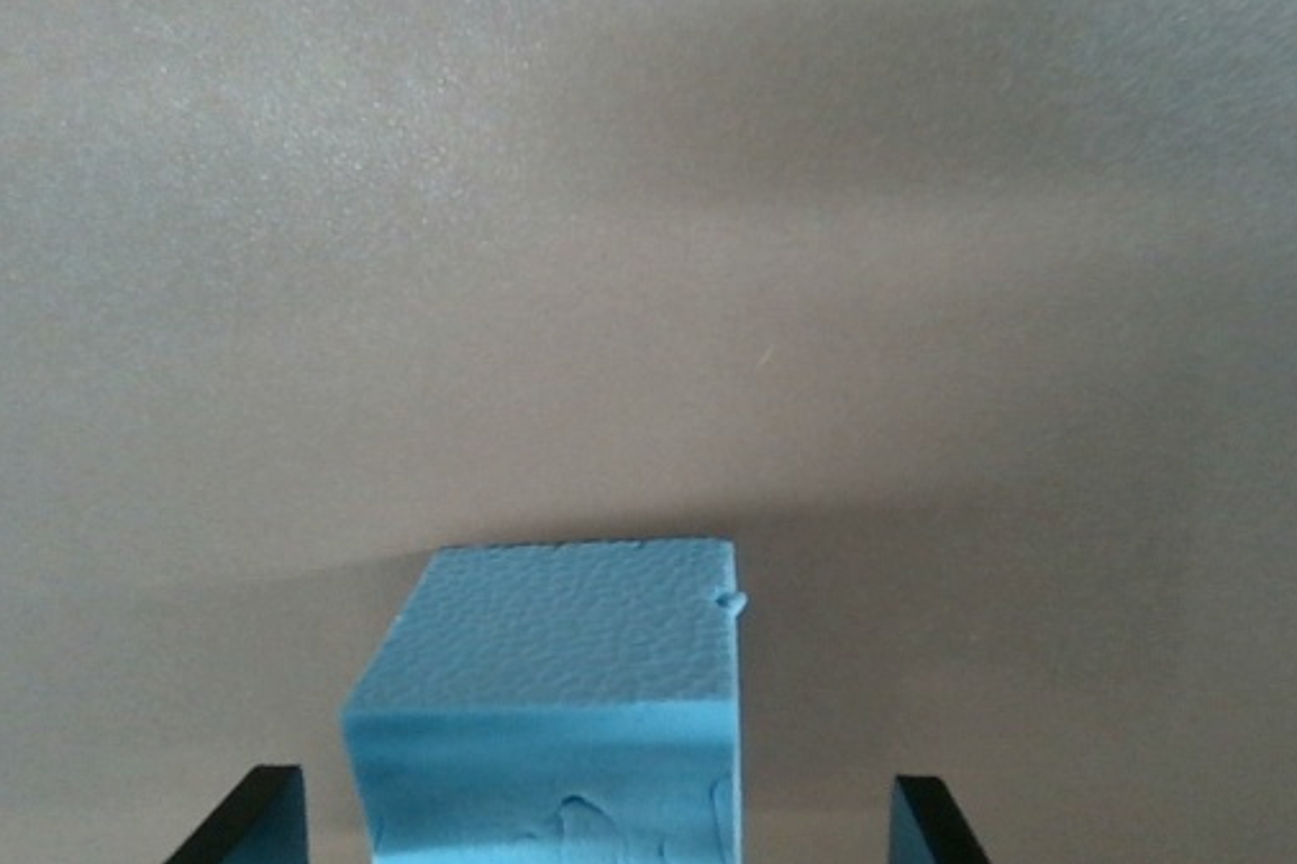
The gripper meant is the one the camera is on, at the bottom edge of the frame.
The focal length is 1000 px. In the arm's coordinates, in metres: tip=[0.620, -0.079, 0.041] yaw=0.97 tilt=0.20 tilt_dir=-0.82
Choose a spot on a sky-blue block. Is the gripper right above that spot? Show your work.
Sky-blue block: pixel (542, 716)
Spot straight below the gripper: (599, 832)
Offset right in the image ~ -0.005 m
Offset up in the image ~ 0.033 m
Image right, in the arm's axes = (cos(yaw), sin(yaw)) = (cos(0.97), sin(0.97)) = (0.565, 0.825)
Image up, in the arm's axes = (-sin(yaw), cos(yaw)) = (-0.825, 0.565)
Move = offset right * image right + offset up * image up = -0.005 * (0.565, 0.825) + 0.033 * (-0.825, 0.565) = (-0.030, 0.015) m
Target = tip + move = (0.620, -0.079) + (-0.030, 0.015) = (0.590, -0.064) m
Length of the move = sqrt((-0.030)**2 + 0.015**2) = 0.034 m
Lined up (within 0.02 m)? 0.034 >= 0.02, so no
